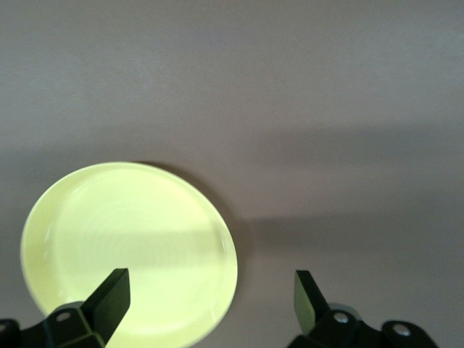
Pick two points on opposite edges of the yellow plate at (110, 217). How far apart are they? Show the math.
Actual span ≈ 18.2 cm
Edge pixels: (21, 255), (235, 255)
Span in the image = 235 − 21 = 214 px
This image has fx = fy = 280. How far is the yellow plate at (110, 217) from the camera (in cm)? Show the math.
Distance = focal length × actual span / span in the image = 280 × 18.2 / 214 = 23.8 cm
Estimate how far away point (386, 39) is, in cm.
21.1
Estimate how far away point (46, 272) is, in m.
0.250
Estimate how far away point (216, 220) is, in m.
0.234
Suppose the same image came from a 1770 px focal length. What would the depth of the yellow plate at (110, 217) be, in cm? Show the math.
Distance = focal length × actual span / span in the image = 1770 × 18.2 / 214 = 150.5 cm
